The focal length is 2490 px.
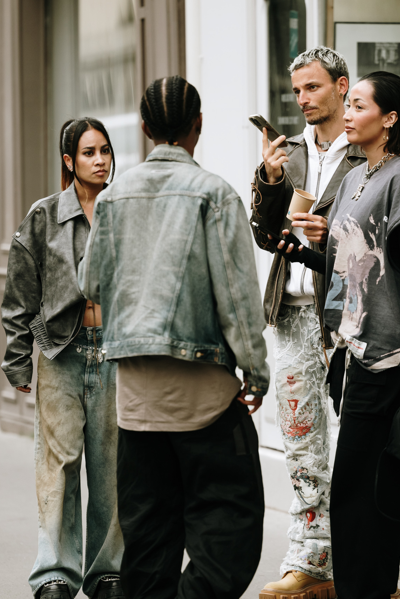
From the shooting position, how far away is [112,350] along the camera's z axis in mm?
8126

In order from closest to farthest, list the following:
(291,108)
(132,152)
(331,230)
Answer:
(331,230) < (291,108) < (132,152)

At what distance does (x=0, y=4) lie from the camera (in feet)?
60.2

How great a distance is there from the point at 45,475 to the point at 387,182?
212 cm

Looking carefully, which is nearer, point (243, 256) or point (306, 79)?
point (243, 256)

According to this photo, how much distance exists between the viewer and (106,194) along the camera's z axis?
817cm

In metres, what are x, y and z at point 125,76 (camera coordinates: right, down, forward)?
(-0.52, -1.57, 17.57)

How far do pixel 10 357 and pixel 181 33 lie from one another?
536 centimetres

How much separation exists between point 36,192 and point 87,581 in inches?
321

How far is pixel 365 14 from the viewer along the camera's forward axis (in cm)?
1317

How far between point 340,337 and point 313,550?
1168mm

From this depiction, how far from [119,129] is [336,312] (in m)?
8.63

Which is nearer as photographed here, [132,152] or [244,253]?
[244,253]

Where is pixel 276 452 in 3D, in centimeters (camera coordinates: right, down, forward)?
(43, 86, 1394)

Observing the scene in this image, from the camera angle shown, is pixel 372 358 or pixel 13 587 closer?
pixel 372 358

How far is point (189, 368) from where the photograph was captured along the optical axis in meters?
8.09

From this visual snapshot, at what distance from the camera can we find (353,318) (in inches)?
363

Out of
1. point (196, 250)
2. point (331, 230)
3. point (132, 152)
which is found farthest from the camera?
point (132, 152)

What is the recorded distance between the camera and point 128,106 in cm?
1758

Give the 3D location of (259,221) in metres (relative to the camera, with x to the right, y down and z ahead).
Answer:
(0.23, -0.31, 9.77)

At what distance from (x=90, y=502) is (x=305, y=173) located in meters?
1.65

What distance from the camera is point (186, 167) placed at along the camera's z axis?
26.7 ft

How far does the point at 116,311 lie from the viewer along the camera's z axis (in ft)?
26.7
